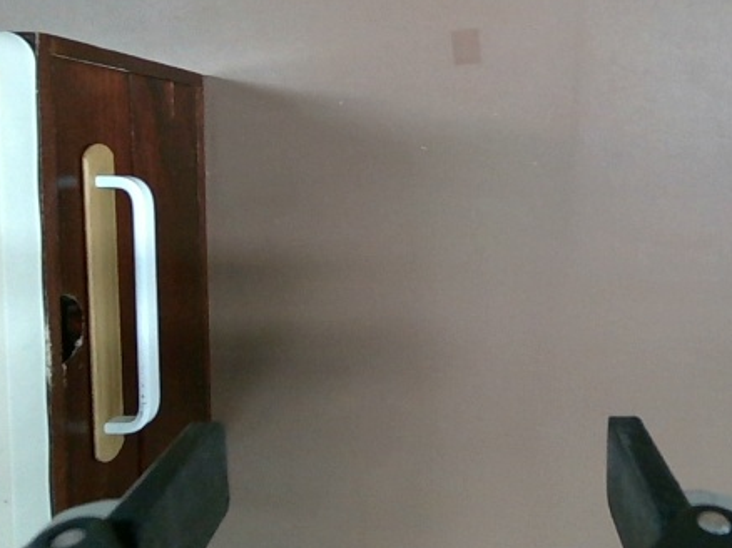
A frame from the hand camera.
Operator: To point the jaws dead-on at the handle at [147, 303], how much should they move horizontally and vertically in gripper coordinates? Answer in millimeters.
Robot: Left 189 mm, then down 61 mm
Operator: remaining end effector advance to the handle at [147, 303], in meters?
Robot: Roughly 0.247 m
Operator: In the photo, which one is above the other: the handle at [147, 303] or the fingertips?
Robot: The handle at [147, 303]
